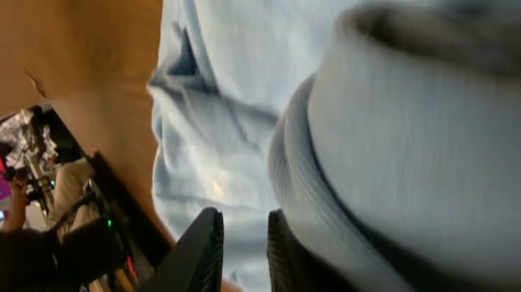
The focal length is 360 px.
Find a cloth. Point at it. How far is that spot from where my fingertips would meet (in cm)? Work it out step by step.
Where the fingertips would meet: pixel (243, 227), depth ≈ 9.5 cm
Cloth: pixel (434, 148), depth ≈ 5.9 cm
Ahead = object depth − fingertip depth = 5.9 − 9.5 = -3.6 cm
Right of the fingertips ≈ 3.2 cm
Down from the fingertips ≈ -2.6 cm
Total distance = √(ahead² + right² + down²) = √((-3.6)² + 3.2² + (-2.6)²) = 5.5 cm
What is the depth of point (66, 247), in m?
0.388
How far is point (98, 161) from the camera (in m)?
0.545
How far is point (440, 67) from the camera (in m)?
0.061
